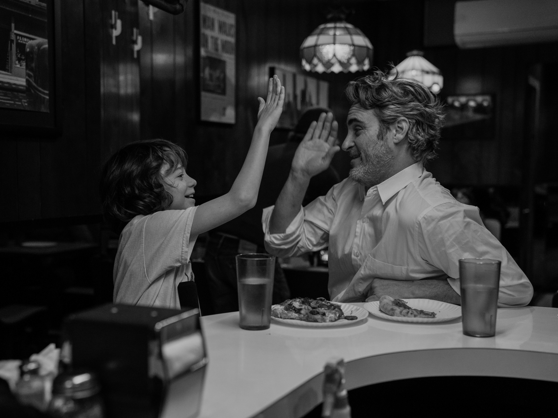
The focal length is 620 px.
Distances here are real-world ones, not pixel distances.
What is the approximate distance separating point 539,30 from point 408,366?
16.5 ft

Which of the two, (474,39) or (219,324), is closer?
(219,324)

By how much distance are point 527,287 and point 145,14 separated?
2.60 meters

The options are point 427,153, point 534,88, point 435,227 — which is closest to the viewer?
point 435,227

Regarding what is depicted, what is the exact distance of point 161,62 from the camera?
3580 mm

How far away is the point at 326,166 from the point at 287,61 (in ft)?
11.0

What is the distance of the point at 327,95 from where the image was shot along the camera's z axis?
5.93 meters

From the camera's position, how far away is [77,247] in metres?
2.99

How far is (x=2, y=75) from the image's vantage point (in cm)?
239

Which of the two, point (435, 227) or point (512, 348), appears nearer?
point (512, 348)

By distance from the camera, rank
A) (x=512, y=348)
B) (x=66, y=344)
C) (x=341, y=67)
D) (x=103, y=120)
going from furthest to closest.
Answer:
1. (x=341, y=67)
2. (x=103, y=120)
3. (x=512, y=348)
4. (x=66, y=344)

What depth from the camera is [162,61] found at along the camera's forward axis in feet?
11.8

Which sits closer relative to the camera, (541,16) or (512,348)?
(512,348)

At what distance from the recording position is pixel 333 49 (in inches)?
157

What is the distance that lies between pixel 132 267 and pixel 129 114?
1.80 metres

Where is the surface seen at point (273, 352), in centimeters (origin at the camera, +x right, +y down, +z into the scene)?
(-1, 26, 111)

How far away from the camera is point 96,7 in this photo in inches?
117

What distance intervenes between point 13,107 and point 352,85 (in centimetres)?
135

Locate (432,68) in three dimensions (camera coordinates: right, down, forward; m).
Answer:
(1.42, -1.31, 5.74)

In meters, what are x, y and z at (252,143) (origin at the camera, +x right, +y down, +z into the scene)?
(-0.07, -0.17, 1.65)

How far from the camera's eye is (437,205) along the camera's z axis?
5.92 feet

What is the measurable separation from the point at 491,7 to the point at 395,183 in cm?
429

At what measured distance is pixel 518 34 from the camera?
553cm
